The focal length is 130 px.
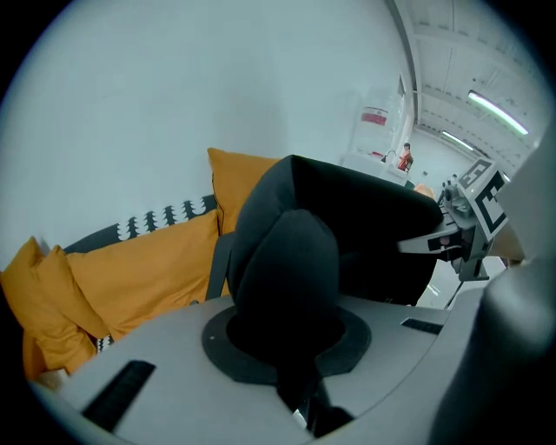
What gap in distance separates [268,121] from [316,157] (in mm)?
358

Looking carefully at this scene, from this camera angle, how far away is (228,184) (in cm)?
36.2

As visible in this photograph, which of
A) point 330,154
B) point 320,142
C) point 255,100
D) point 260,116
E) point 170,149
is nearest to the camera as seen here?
point 170,149

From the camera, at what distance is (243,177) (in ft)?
1.210

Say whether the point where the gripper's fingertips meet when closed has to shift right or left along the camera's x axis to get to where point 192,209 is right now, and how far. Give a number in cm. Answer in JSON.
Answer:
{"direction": "left", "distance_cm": 29.6}

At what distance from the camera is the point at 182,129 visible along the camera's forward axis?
27.7cm

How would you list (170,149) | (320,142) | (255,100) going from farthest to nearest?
(320,142), (255,100), (170,149)

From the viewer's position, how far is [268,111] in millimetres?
399

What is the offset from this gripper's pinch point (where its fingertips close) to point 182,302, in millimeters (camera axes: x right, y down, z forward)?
(-282, 179, 181)

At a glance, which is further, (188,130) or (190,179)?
(190,179)

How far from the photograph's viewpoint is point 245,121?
0.376 m

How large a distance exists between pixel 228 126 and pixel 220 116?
0.040 m

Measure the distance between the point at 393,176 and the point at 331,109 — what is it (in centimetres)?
130.4

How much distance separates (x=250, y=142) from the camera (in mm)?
433

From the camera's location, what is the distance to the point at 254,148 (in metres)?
0.455

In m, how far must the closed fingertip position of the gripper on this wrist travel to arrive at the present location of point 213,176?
0.386

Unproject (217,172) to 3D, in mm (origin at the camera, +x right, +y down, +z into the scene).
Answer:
(-182, -146, 358)

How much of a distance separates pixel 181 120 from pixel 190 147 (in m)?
0.085

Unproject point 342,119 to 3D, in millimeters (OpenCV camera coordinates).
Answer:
(387, -614, 623)

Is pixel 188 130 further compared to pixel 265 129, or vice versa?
pixel 265 129

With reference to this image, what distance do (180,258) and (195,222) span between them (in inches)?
4.45

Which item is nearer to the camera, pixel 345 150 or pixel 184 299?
pixel 184 299

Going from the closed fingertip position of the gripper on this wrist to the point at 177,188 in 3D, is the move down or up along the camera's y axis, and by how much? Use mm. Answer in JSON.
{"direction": "up", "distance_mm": 162}

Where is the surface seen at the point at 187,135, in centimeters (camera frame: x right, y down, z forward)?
(-26.7, -25.3, 29.6)

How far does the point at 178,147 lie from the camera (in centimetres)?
29.9

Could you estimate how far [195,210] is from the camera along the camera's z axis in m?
0.395

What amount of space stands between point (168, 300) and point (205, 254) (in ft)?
0.592
